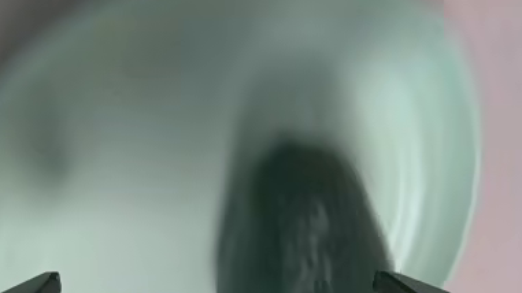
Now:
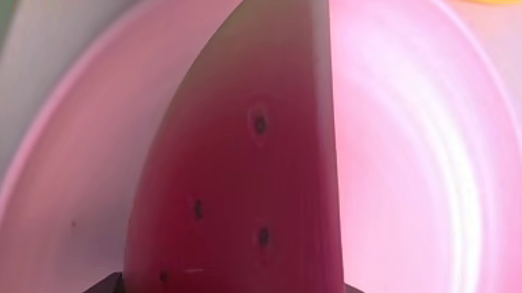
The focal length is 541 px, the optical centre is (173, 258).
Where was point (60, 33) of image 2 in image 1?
out of view
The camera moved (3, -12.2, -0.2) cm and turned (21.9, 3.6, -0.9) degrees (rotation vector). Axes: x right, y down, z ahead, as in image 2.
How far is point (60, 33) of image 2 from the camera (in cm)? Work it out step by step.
Match in image 1: out of view, so can't triangulate
Depth: about 12.6 cm
